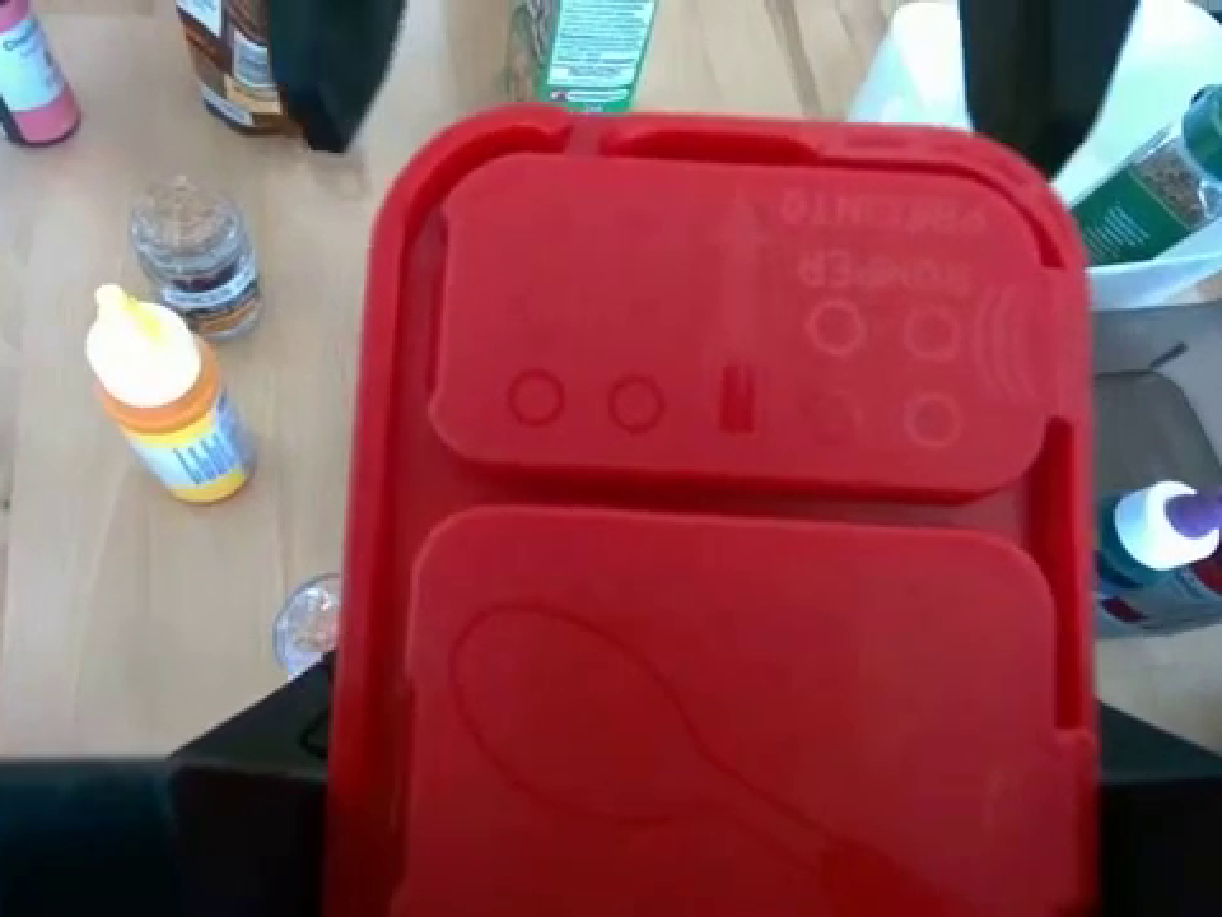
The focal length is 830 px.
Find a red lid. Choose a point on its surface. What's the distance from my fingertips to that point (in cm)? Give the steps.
Where the fingertips would meet: pixel (651, 596), depth ≈ 10.9 cm
Red lid: pixel (716, 696), depth ≈ 4.9 cm
Forward = object depth - fingertip depth = 4.9 - 10.9 = -6.0 cm
Right of the fingertips ≈ -0.2 cm
Down from the fingertips ≈ -0.4 cm
Total distance = sqrt(forward^2 + right^2 + down^2) = sqrt((-6.0)^2 + (-0.2)^2 + (-0.4)^2) = 6.0 cm
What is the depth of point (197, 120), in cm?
37.8
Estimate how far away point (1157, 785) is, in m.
0.048
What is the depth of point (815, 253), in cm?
5.2
